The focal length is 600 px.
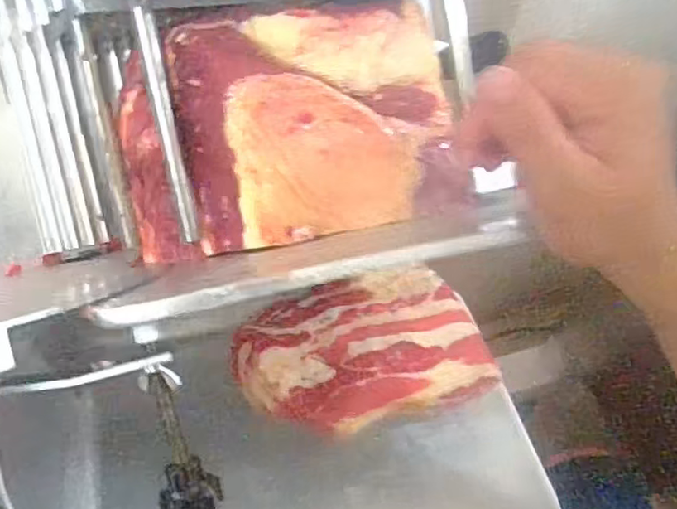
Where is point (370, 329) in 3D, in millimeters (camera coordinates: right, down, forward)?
(27, 63, 511)

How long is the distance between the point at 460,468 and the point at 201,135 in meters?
0.319

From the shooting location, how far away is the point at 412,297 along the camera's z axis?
0.534 m

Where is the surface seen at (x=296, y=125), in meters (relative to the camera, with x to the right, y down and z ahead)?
(-0.023, -0.071, 0.334)

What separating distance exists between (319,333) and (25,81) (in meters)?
0.282

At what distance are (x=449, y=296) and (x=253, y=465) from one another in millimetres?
221

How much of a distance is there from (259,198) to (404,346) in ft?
0.729

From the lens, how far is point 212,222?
35.3cm

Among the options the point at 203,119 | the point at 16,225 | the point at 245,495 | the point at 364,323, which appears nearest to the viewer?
the point at 203,119

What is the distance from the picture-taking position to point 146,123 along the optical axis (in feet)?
1.151

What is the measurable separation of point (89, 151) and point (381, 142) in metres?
0.193

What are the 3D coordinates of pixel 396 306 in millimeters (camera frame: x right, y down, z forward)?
(51, 45, 526)

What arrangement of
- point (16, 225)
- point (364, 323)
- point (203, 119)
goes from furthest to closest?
point (364, 323), point (16, 225), point (203, 119)

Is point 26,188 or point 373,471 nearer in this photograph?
point 26,188

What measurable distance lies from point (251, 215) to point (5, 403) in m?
0.218

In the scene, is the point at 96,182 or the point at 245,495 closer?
the point at 96,182

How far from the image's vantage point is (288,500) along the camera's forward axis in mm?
460

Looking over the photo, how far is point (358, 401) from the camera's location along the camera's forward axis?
48.1cm

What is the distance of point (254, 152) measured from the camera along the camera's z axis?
0.329 metres

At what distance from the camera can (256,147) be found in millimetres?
328

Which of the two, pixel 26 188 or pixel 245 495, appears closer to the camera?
pixel 26 188

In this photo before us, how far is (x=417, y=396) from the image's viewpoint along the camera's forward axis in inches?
19.13

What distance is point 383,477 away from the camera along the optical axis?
46.8 cm
